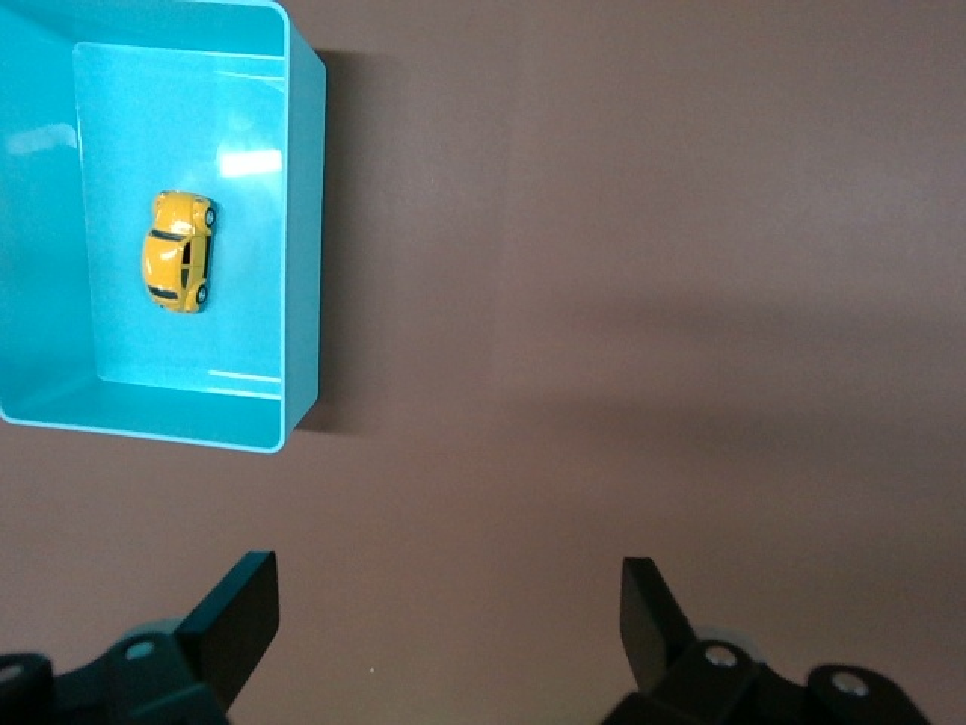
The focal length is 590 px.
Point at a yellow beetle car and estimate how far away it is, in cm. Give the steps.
Location: (175, 257)
Opposite edges: (171, 309), (183, 192)
Size in pixels = sqrt((183 - 171)**2 + (309 - 192)**2) = 118 px
Physical size ~ 10.1 cm
Depth = focal length * physical size / size in pixels = 590 * 10.1 / 118 = 50.5 cm
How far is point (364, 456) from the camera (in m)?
0.556
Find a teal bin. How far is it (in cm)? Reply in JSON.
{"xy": [132, 98], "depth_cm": 49.3}
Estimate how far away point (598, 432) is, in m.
0.534
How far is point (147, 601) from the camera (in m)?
0.610
